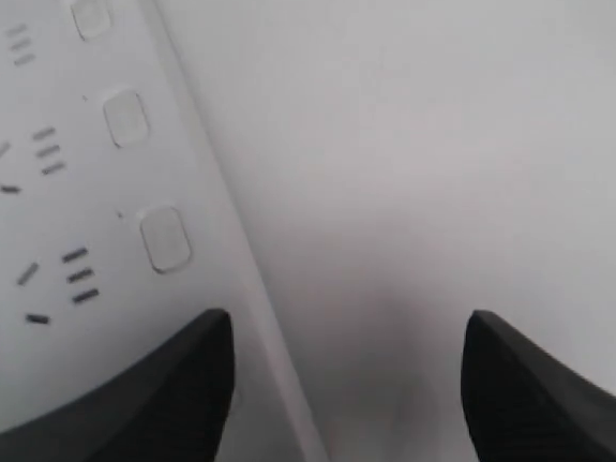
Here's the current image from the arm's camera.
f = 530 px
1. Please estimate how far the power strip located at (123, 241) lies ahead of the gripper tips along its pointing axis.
The power strip located at (123, 241): 3.8 cm.
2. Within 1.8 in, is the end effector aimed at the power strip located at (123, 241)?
no
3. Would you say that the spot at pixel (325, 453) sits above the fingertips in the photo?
No.
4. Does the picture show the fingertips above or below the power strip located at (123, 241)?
The fingertips appear below the power strip located at (123, 241) in the picture.
